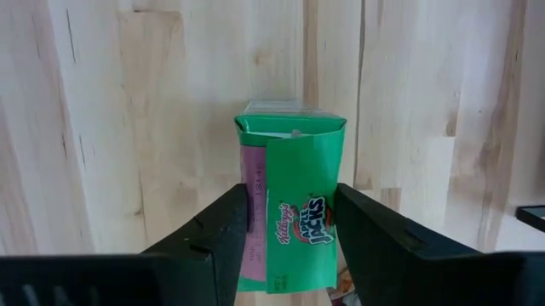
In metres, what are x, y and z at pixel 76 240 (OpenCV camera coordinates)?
(-0.162, 0.073, 0.228)

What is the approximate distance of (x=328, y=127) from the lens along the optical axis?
103 mm

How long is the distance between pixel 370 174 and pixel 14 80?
0.921 feet

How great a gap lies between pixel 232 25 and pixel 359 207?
0.171 meters

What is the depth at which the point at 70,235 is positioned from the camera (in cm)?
22.7

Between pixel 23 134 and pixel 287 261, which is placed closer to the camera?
pixel 287 261

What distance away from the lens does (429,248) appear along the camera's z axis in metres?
0.061

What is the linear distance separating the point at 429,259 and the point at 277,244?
5.9 centimetres

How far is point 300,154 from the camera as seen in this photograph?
99 mm

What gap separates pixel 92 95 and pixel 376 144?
0.224 metres

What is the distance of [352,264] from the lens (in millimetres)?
89

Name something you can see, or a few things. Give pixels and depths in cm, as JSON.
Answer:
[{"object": "upright green cereal box", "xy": [289, 212], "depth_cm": 10.2}]

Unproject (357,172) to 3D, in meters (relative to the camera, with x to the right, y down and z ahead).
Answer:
(0.071, 0.018, 0.234)

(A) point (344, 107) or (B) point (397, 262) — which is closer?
(B) point (397, 262)

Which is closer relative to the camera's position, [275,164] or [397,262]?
[397,262]

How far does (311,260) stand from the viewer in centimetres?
10.6

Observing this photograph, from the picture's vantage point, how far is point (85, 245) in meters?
0.229

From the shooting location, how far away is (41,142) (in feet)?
0.687
